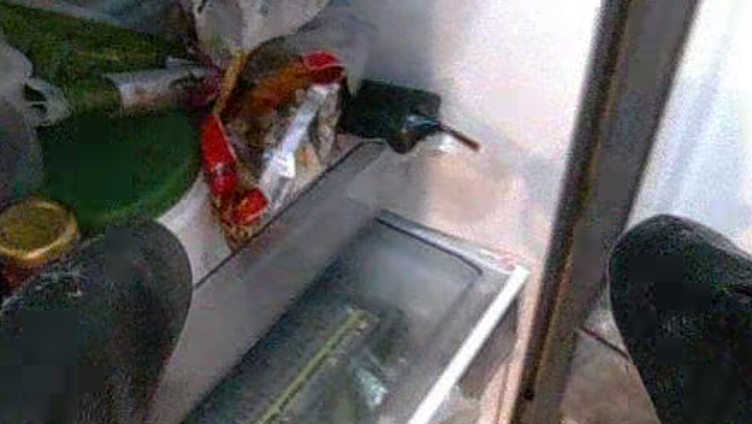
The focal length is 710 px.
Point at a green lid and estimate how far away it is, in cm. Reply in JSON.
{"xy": [114, 171], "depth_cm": 36.8}
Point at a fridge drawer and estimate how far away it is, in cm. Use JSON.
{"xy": [370, 381], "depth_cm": 50.5}
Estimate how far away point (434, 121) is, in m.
0.46
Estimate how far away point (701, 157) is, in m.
0.39
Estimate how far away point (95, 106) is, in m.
0.34
